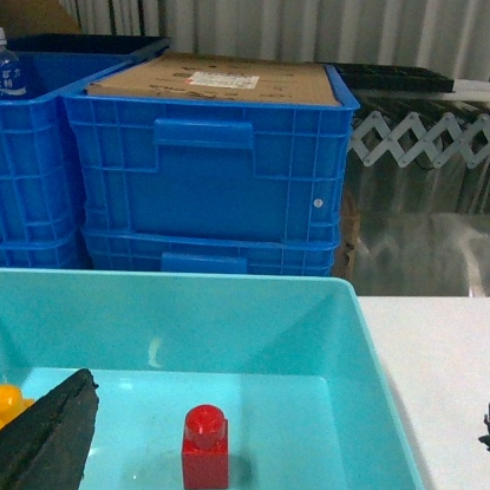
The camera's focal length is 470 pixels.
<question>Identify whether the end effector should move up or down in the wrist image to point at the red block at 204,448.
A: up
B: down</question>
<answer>B: down</answer>
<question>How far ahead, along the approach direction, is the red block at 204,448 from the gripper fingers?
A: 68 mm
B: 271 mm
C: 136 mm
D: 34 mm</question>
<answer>C: 136 mm</answer>
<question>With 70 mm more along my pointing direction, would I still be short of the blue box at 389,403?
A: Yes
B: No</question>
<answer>A: Yes</answer>
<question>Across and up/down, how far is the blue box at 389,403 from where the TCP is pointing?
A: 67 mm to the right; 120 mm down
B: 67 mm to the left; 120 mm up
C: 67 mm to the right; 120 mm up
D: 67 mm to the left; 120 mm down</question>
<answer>A: 67 mm to the right; 120 mm down</answer>
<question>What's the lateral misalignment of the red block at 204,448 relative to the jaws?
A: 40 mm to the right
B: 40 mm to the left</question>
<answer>B: 40 mm to the left</answer>
